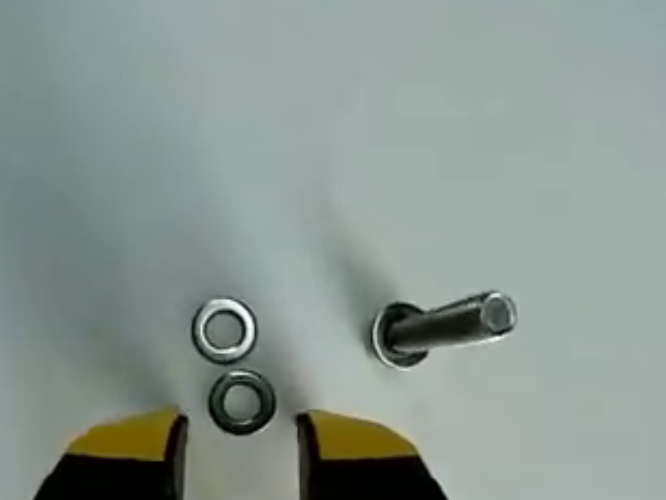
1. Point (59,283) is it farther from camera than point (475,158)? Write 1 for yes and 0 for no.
0
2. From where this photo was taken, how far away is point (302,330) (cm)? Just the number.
13.6
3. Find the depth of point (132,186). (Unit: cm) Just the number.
13.6
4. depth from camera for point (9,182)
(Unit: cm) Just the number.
12.6
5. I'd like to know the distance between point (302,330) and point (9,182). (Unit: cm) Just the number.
11.2
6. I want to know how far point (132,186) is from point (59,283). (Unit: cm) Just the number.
4.0
